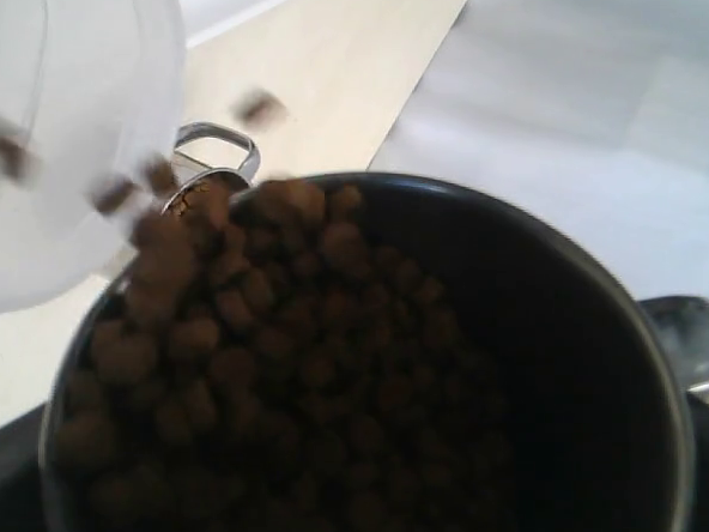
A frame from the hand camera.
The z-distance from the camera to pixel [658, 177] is 53.5 cm.
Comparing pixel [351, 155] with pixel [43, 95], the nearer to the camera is pixel [43, 95].
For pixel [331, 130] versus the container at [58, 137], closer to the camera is the container at [58, 137].
